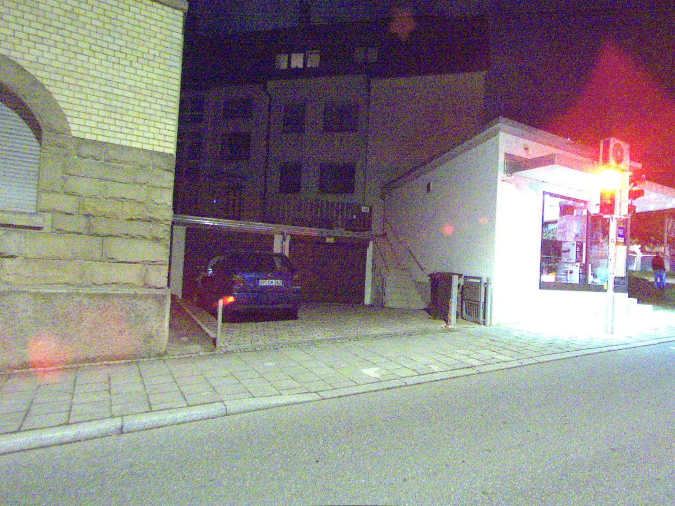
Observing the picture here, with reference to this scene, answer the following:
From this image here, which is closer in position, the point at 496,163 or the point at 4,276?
the point at 4,276

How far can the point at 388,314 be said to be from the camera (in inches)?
380

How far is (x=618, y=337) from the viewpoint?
7582 millimetres

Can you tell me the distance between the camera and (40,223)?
5133mm

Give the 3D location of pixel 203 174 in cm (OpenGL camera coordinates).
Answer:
(-629, 355, -2000)

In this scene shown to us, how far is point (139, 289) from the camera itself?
5.56 metres

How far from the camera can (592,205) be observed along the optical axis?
900 centimetres

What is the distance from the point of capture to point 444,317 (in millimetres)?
8717

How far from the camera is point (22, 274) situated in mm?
5026

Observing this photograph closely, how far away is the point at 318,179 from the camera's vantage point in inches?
747

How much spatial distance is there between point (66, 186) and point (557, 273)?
1082cm

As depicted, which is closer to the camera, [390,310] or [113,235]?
[113,235]

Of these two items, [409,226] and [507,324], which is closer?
[507,324]

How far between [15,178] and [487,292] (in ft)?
26.5

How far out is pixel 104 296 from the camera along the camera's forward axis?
5.37 metres

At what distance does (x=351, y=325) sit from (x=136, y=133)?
4.77 m

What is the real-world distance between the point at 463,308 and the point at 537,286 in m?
1.77

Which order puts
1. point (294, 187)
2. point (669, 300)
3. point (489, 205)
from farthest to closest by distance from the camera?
point (294, 187) → point (669, 300) → point (489, 205)

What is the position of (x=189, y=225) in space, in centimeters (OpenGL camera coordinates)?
(-424, 75, -1218)

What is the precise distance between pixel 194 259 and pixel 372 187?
823cm

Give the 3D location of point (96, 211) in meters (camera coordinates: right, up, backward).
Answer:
(-3.00, 0.49, -5.35)

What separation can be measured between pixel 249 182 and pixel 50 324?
14826mm

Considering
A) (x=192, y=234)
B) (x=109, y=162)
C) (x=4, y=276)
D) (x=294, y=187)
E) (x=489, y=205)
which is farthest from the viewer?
(x=294, y=187)
